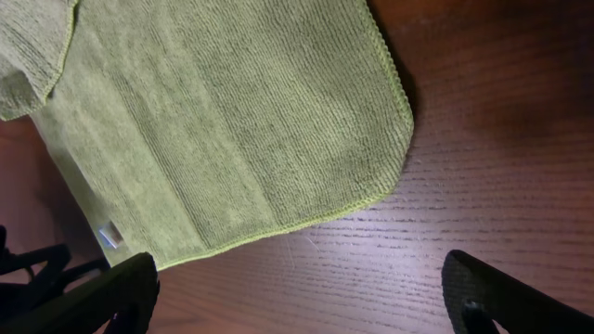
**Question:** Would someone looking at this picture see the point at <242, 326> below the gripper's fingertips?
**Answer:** Yes.

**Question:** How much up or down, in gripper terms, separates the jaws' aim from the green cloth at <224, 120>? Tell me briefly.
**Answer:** 0.022 meters up relative to the gripper axis.

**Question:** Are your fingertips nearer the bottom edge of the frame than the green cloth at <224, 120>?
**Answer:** Yes.

